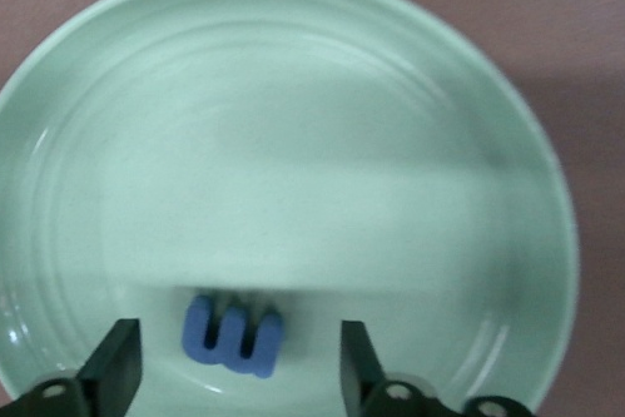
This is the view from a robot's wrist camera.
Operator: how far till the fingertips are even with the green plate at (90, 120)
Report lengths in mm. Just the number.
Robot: 11
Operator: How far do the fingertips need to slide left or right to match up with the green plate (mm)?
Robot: left by 52
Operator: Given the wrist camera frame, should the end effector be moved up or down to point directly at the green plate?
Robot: up
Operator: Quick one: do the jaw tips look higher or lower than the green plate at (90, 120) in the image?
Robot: lower
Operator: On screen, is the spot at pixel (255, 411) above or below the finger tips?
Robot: below
